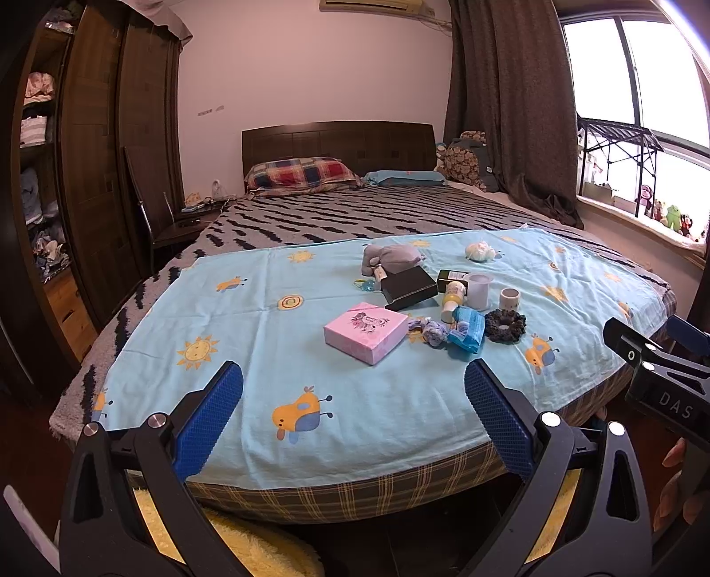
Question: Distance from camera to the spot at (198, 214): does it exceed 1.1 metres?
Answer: Yes.

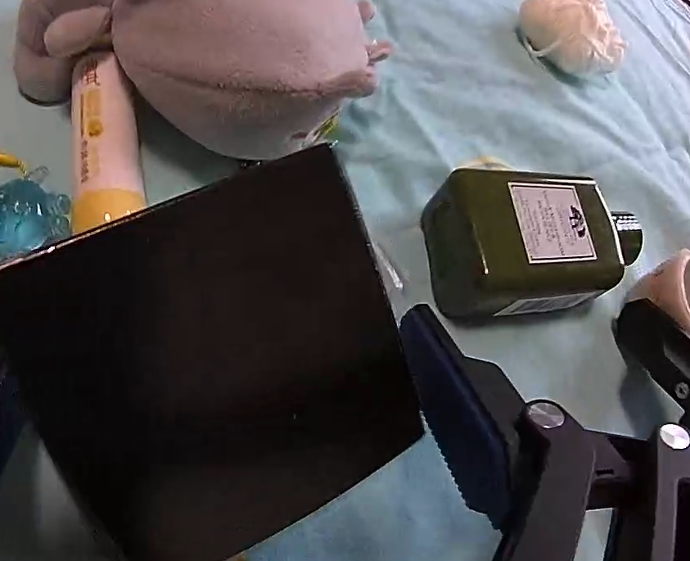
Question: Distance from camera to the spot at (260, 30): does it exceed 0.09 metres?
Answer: Yes.

